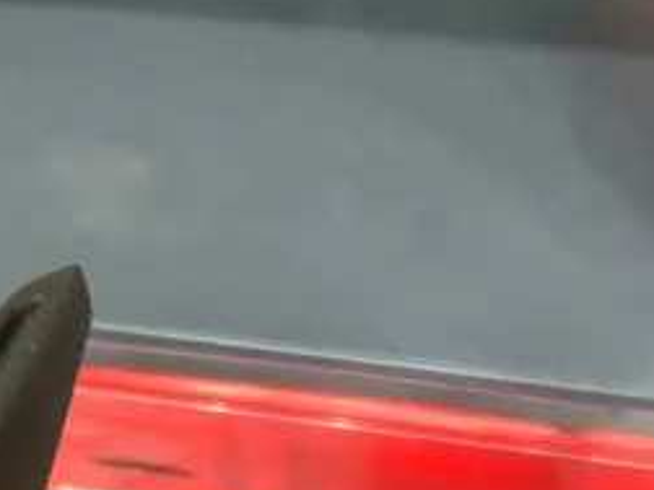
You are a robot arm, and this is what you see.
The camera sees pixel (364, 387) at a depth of 194 mm.
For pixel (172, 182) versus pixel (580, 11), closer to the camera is pixel (172, 182).
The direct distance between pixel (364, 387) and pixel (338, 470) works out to 24 mm.
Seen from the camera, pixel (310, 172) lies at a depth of 243 mm.
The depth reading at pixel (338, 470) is 202 mm.
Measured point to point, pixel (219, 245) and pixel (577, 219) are 95 mm apart.
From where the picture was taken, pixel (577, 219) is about 225 mm away.
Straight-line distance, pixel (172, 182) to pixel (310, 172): 39 mm.
